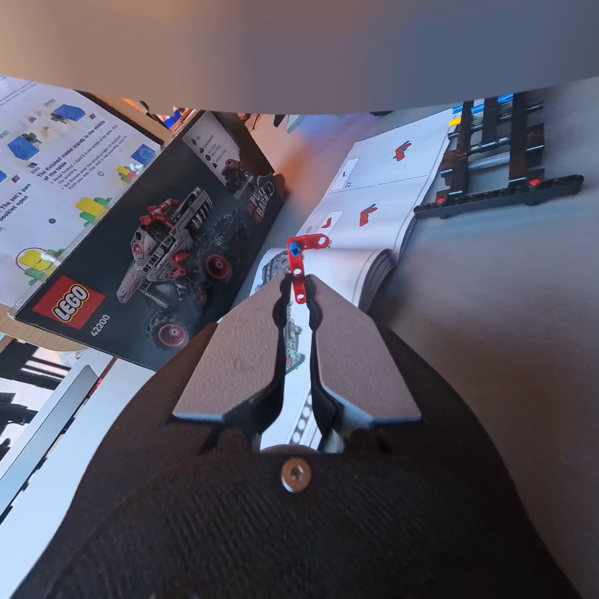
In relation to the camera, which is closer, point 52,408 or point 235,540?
point 235,540

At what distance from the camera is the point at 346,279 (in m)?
0.17

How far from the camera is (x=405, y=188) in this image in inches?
9.11

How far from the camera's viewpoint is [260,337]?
0.290 feet

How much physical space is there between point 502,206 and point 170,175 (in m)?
0.27

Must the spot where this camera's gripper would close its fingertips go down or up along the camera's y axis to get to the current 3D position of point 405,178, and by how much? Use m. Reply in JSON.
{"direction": "up", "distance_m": 0.100}

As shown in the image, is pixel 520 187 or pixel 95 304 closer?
pixel 520 187

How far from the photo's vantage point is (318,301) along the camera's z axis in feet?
0.35

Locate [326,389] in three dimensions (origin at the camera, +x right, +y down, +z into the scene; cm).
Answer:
(0.8, 2.5, 7.1)

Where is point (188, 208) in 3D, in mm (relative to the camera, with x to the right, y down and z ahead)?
(-111, -91, 252)

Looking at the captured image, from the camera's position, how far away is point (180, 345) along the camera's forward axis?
0.808 ft

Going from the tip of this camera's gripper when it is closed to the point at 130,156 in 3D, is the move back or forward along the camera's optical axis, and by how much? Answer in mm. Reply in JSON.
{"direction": "forward", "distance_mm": 205}

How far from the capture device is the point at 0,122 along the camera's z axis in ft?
1.00

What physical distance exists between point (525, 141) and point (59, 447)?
58.5 cm

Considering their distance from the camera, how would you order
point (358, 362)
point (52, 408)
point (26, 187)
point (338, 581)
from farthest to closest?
point (52, 408), point (26, 187), point (358, 362), point (338, 581)

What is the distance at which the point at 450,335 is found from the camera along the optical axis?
147 millimetres

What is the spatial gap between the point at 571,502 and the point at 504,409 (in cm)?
3.4

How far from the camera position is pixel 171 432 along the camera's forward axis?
61 millimetres

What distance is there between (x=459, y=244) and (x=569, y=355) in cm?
8.9

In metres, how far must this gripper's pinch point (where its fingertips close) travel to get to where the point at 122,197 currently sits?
0.17

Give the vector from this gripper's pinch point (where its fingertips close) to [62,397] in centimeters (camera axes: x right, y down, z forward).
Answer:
(-40.8, 18.4, 28.0)

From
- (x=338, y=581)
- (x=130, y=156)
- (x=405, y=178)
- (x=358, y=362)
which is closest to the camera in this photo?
(x=338, y=581)

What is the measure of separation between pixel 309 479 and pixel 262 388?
0.087 ft

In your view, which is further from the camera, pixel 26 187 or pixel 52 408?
pixel 52 408

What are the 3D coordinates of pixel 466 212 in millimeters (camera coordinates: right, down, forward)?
(123, -64, 184)

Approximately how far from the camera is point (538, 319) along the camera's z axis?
0.420 ft

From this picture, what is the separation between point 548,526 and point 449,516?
94 mm
